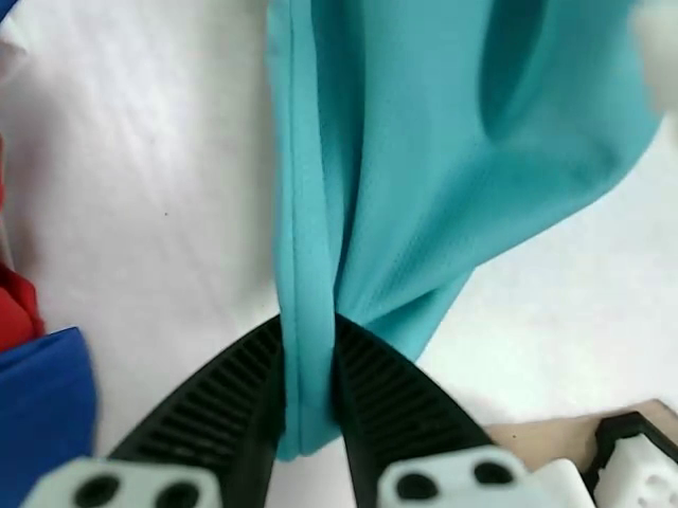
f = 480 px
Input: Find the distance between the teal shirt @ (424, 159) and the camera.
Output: approx. 14.2 cm
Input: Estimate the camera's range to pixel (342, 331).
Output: approx. 12.3 cm
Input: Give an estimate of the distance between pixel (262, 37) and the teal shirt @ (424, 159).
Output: approx. 6.1 cm
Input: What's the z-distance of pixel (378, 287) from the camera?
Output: approx. 14.8 cm
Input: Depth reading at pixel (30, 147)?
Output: approx. 16.2 cm
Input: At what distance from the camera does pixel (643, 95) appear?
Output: approx. 13.8 cm
